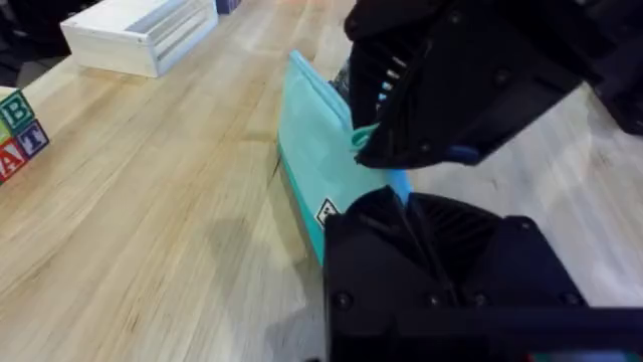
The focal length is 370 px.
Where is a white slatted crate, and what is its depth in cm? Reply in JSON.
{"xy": [131, 36], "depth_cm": 43.2}
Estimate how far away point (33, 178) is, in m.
0.329
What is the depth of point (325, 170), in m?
0.233
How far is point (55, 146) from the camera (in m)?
0.365
